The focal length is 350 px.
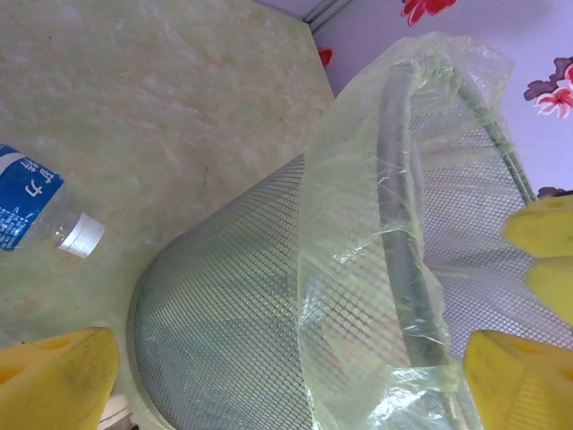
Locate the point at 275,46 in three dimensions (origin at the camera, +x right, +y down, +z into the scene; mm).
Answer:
(-19, -290, 603)

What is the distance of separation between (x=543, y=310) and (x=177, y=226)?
0.330 metres

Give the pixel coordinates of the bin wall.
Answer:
(225,313)

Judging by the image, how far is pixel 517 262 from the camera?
267mm

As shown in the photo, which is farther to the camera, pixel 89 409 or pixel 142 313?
pixel 142 313

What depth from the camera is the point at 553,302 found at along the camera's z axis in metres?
0.151

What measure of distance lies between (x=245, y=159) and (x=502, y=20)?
46.4 cm

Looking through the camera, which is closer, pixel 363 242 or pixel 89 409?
pixel 89 409

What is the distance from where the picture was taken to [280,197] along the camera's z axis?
0.611 ft

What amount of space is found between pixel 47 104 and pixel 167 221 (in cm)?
15.0

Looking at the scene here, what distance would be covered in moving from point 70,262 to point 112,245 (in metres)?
0.037

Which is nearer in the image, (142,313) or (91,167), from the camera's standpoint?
(142,313)

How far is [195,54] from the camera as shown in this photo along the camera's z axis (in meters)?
0.463

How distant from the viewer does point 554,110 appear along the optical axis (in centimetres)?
52.7

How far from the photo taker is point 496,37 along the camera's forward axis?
0.556 m

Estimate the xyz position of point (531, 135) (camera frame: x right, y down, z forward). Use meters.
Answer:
(0.387, -0.125, 0.550)

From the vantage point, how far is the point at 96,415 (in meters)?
0.085

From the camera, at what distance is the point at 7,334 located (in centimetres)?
24.7
